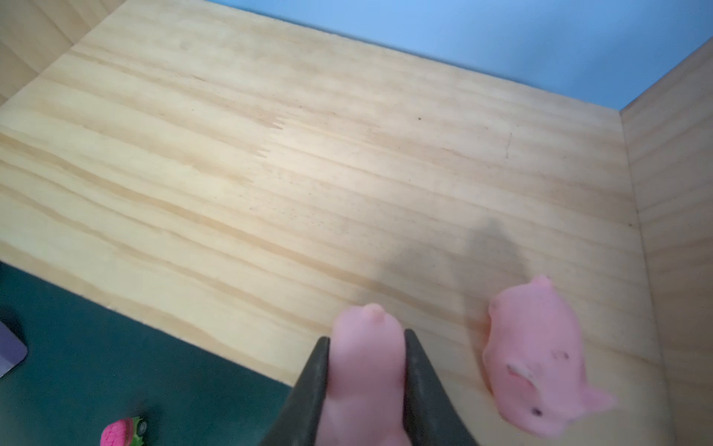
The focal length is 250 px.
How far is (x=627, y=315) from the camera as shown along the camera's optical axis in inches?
4.43

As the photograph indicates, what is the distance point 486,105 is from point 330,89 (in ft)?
0.328

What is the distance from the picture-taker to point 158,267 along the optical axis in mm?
115

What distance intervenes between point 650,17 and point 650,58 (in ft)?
0.139

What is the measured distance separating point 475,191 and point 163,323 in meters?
0.159

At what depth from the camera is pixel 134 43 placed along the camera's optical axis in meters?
0.173

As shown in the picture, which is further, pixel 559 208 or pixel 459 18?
pixel 459 18

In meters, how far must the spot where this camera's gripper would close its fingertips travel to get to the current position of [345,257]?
0.037

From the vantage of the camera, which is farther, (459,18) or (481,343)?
(459,18)

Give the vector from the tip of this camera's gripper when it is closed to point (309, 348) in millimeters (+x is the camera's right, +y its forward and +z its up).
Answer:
(-20, 9, -5)

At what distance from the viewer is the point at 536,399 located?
0.081 meters

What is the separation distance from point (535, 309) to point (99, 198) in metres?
0.203

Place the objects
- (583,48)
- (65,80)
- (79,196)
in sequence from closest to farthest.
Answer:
1. (79,196)
2. (65,80)
3. (583,48)

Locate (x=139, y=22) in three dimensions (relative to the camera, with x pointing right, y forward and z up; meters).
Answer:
(-0.161, 0.182, 0.124)

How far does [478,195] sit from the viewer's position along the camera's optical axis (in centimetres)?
13.4

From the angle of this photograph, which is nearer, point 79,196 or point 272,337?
point 272,337

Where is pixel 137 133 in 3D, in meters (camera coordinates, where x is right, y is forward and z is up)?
(-0.127, 0.143, 0.038)

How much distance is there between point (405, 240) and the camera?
0.404ft

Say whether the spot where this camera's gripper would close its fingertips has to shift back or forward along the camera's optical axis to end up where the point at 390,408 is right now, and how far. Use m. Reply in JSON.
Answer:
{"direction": "back", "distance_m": 0.021}

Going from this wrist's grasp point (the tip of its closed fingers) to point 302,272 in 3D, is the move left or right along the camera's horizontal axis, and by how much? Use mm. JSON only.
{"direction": "left", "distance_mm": 25}

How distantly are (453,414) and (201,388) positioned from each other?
1.282 ft

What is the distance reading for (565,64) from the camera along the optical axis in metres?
0.271

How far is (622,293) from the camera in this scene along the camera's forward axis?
4.58 inches

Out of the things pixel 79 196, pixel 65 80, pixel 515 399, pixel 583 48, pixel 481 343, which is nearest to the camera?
pixel 515 399

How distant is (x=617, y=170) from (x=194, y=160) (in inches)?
9.42

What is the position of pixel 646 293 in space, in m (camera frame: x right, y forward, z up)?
(0.134, 0.117, -0.039)

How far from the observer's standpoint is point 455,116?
0.511 feet
